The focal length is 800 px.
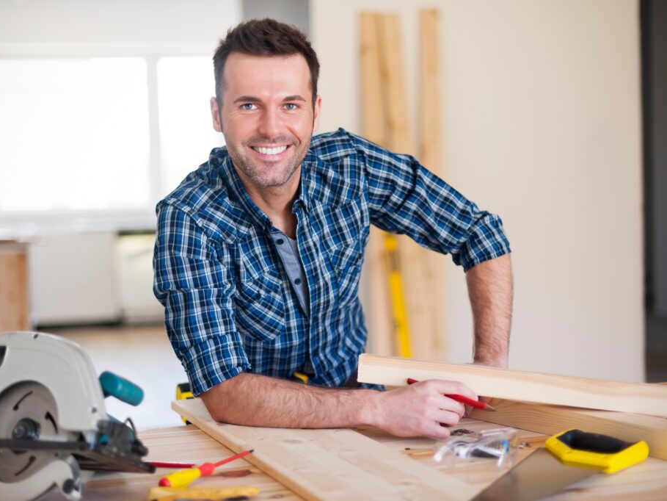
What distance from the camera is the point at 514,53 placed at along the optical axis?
12.9 ft

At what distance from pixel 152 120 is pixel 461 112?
17.8ft

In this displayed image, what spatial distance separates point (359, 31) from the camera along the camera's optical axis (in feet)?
12.2

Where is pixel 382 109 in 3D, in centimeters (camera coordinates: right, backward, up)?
(23, -376, 67)

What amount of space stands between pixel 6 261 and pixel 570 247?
10.6 feet

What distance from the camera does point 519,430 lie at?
138cm

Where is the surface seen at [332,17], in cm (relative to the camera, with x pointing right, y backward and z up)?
(-1, -369, 108)

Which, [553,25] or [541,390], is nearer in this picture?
[541,390]

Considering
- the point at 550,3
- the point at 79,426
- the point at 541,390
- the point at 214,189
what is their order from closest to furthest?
1. the point at 79,426
2. the point at 541,390
3. the point at 214,189
4. the point at 550,3

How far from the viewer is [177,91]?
8.68 metres

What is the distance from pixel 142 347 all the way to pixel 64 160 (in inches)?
110

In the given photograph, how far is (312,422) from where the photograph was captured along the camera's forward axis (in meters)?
1.41

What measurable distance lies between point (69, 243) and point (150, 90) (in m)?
1.96

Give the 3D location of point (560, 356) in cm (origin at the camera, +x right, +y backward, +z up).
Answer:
(115, -406, -54)

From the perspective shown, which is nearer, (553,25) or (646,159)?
(553,25)

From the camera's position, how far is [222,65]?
1.81m

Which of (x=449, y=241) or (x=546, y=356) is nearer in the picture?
(x=449, y=241)

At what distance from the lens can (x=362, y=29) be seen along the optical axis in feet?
12.2

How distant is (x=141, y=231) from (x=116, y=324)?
3.33 feet

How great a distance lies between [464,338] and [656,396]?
8.58 ft

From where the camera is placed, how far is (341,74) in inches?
146

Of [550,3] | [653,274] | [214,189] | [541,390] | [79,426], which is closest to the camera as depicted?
[79,426]

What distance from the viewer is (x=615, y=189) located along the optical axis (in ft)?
13.5
